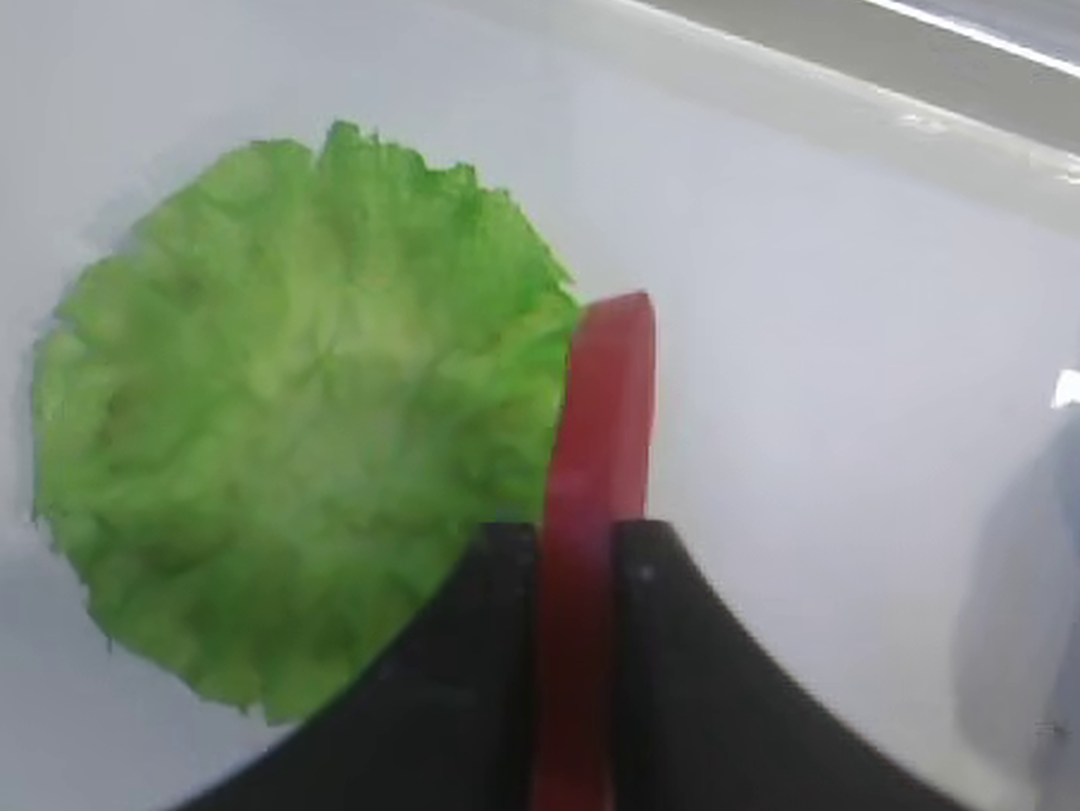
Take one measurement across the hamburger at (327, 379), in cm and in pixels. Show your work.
Actual span ≈ 11.5 cm
Edge pixels: (84, 591), (522, 211)
Apparent span = √((522 - 84)² + (591 - 211)²) = 580 px
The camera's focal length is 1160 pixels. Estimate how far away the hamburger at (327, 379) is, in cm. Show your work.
Distance from the camera = focal length × actual span / apparent span = 1160 × 11.5 / 580 = 23.0 cm
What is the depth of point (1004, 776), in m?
0.264
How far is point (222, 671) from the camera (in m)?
0.232
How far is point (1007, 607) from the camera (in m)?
0.266
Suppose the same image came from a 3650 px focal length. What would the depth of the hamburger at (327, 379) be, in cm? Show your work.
Distance from the camera = focal length × actual span / apparent span = 3650 × 11.5 / 580 = 72.4 cm
